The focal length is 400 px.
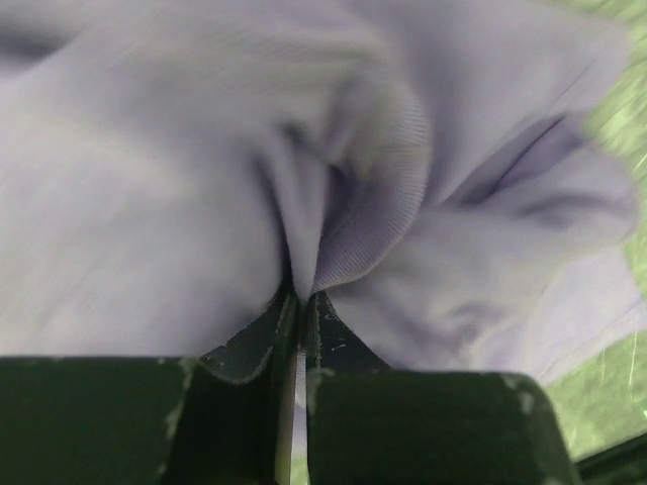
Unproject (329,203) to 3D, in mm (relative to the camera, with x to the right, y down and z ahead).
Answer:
(2, -15, 139)

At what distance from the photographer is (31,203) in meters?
0.113

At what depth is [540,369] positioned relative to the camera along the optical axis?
24.2 centimetres

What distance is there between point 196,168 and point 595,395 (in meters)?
0.309

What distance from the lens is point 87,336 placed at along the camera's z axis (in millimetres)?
129

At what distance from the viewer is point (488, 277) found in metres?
0.147

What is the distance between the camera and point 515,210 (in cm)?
14.2

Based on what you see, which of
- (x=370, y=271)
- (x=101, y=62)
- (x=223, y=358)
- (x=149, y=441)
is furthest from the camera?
(x=370, y=271)

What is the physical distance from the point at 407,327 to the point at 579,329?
0.136 m

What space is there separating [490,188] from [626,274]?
0.129 m

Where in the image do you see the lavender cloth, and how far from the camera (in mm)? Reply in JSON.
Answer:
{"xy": [455, 152], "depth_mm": 135}

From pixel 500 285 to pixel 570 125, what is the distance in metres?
0.066

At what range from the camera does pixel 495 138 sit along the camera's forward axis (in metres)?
0.135

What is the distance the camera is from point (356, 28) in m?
0.117

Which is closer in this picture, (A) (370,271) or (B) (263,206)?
(B) (263,206)

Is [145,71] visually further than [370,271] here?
No

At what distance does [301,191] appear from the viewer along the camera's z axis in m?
0.130

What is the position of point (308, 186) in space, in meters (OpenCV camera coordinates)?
(-0.004, -0.019, 0.131)
